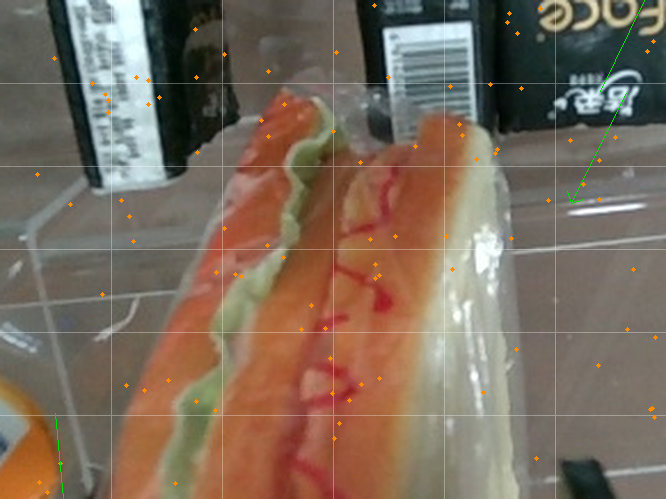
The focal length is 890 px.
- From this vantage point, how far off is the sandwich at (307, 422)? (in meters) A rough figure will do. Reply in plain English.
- Roughly 0.14 m from the viewpoint.
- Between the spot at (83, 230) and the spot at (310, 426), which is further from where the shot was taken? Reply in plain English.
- It would be the spot at (83, 230).
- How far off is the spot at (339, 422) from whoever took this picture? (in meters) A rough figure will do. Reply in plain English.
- The spot at (339, 422) sits about 0.13 m away.
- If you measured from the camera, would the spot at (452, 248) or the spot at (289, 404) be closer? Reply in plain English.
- The nearer one is the spot at (289, 404).
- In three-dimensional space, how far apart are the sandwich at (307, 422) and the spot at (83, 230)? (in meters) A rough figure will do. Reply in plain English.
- I'd say 0.10 m.
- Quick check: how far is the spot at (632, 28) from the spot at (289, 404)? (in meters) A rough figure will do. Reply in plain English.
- The distance is about 0.13 m.
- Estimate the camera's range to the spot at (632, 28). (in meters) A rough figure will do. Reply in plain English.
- Approximately 0.21 m.
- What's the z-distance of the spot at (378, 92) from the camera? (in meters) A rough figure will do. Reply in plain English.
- Roughly 0.20 m from the viewpoint.
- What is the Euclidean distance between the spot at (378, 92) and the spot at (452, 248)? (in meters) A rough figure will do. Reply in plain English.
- 0.05 m or so.
